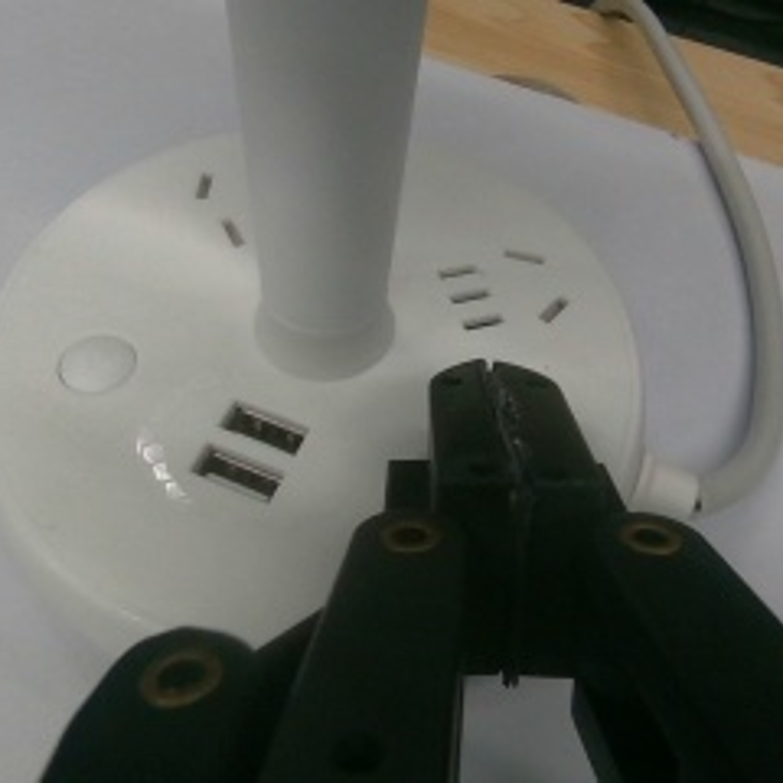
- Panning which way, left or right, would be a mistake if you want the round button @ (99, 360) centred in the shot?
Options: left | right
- right
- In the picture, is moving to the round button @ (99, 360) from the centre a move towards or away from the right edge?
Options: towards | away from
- away from
